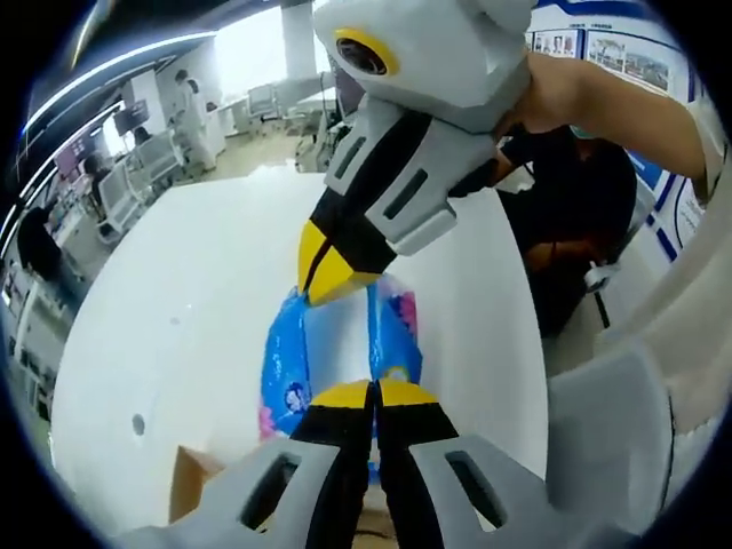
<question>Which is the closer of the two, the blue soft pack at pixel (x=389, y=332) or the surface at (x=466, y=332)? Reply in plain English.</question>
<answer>It looks like the blue soft pack at pixel (x=389, y=332) is nearer.</answer>
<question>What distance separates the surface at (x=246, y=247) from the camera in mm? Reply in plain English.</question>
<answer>426 mm, roughly.</answer>
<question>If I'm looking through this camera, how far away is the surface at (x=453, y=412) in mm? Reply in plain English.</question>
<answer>It's 241 mm away.</answer>
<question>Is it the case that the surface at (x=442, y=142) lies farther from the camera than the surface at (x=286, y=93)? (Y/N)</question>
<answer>N</answer>
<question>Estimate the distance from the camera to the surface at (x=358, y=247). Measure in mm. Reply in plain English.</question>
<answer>Its depth is about 115 mm.</answer>
